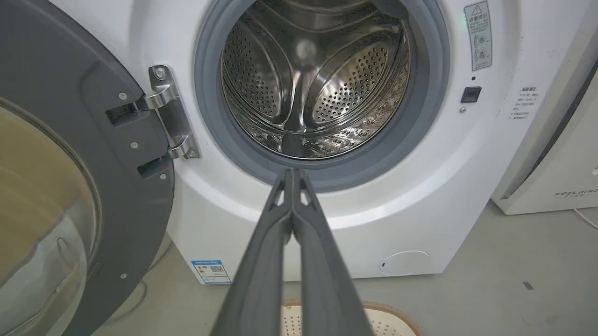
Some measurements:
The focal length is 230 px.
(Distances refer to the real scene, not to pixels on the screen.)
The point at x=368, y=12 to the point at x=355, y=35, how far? Around 0.060 meters, point to point.
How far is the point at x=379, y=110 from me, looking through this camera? That's 0.651 meters.
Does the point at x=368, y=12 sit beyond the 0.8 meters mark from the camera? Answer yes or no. no
